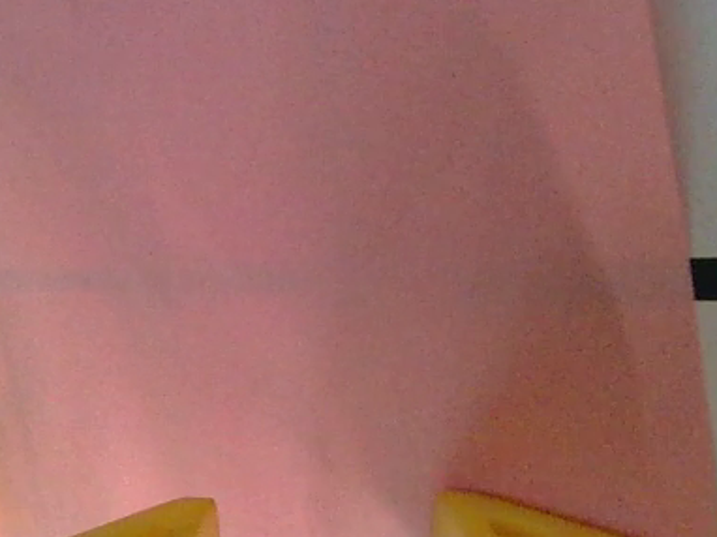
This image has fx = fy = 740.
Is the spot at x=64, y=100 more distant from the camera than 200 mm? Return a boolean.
False
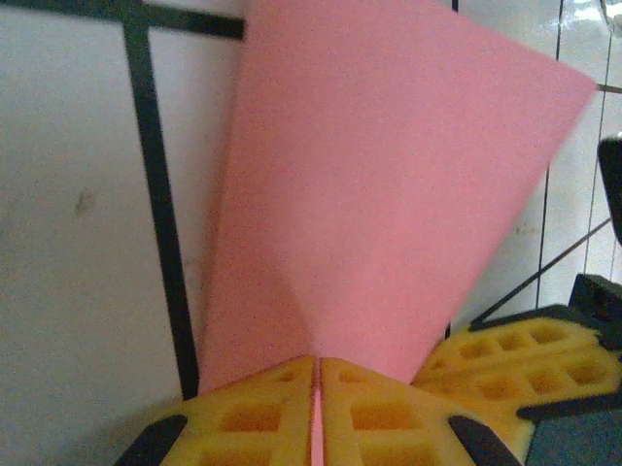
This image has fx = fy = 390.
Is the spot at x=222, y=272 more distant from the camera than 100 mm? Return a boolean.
False
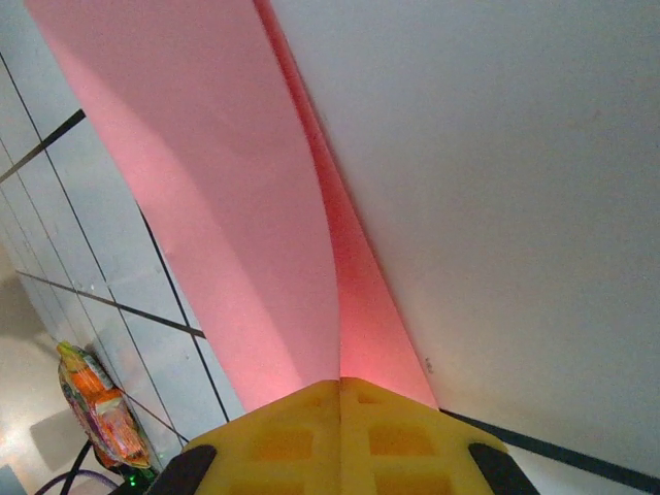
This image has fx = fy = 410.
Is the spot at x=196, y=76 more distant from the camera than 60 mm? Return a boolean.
True
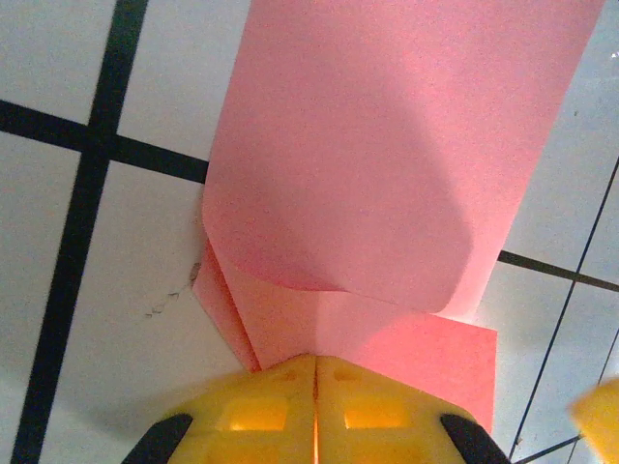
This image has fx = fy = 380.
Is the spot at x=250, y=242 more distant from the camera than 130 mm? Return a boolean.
False
